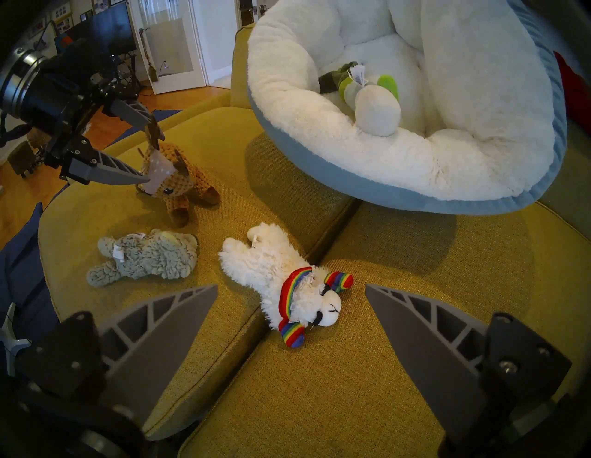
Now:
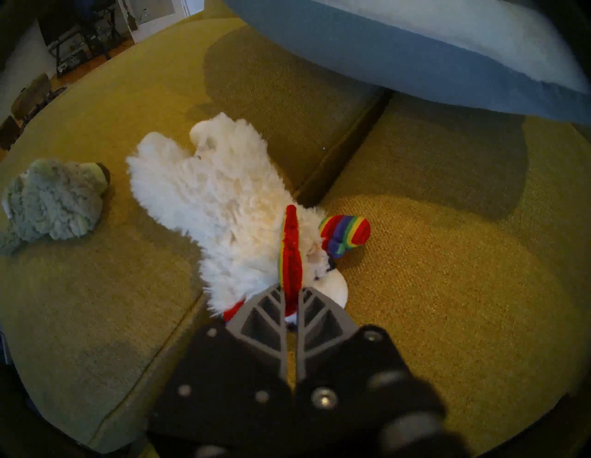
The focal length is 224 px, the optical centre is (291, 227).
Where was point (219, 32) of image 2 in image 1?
[251, 132]
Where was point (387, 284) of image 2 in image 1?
[356, 308]
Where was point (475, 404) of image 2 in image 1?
[407, 374]
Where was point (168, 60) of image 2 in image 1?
[216, 152]
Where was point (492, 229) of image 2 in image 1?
[418, 280]
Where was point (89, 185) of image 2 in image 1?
[194, 249]
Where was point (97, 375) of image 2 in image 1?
[183, 365]
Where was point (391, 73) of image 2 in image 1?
[360, 196]
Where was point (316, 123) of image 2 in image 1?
[319, 212]
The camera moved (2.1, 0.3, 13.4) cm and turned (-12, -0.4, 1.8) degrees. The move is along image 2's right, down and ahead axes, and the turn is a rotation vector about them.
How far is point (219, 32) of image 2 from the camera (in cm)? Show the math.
In image 1: (251, 132)
Lens distortion: too large to triangulate
Depth ≈ 31.9 cm
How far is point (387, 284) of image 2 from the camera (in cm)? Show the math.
In image 1: (356, 308)
Lens distortion: small
Without the rotation = (356, 308) rotated by (12, 0.4, -1.8) degrees = (356, 256)
Disparity in x = 356 - 387 = -31 px
Pixels from centre = 356 - 291 = 65 px
Depth = (focal length × move right - pixels from centre × move ahead) / disparity = (224 × 2.1 - 65 × 13.4) / (-31) = (470.4 - 871) / (-31) = -400.6 / (-31) = 12.9 cm
